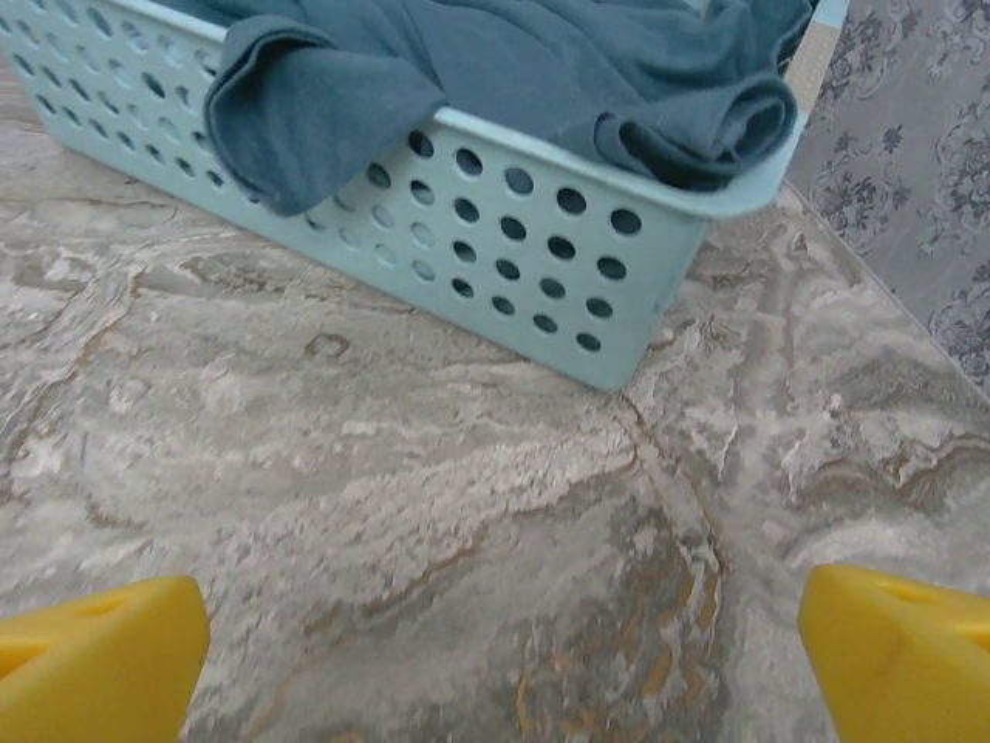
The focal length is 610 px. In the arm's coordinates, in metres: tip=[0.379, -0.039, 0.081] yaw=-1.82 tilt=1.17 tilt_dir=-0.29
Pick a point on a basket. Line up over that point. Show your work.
Basket: at (525, 232)
Going straight down, the gripper lands at: (477, 705)
Error right in the picture ≈ 0.009 m
Error up in the picture ≈ 0.108 m
Picture right, in the arm's axes = (cos(yaw), sin(yaw)) = (cos(-1.82), sin(-1.82)) = (-0.247, -0.969)
Picture up, in the arm's axes = (-sin(yaw), cos(yaw)) = (0.969, -0.247)
Move = error right × picture right + error up × picture up = 0.009 × (-0.247, -0.969) + 0.108 × (0.969, -0.247) = (0.102, -0.035) m
Goal = tip + move = (0.379, -0.039) + (0.102, -0.035) = (0.481, -0.074) m
Length of the move = √(0.102² + (-0.035)²) = 0.108 m
Already lined up (within 0.02 m)? 0.108 ≥ 0.02, so no
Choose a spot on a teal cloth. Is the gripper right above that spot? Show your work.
Teal cloth: at (511, 62)
Going straight down, the gripper lands at: (477, 705)
Error right in the picture ≈ 0.004 m
Error up in the picture ≈ 0.179 m
Picture right, in the arm's axes = (cos(yaw), sin(yaw)) = (cos(-1.82), sin(-1.82)) = (-0.247, -0.969)
Picture up, in the arm's axes = (-sin(yaw), cos(yaw)) = (0.969, -0.247)
Move = error right × picture right + error up × picture up = 0.004 × (-0.247, -0.969) + 0.179 × (0.969, -0.247) = (0.172, -0.048) m
Goal = tip + move = (0.379, -0.039) + (0.172, -0.048) = (0.551, -0.087) m
Length of the move = √(0.172² + (-0.048)²) = 0.179 m
Lined up (within 0.02 m)? 0.179 ≥ 0.02, so no
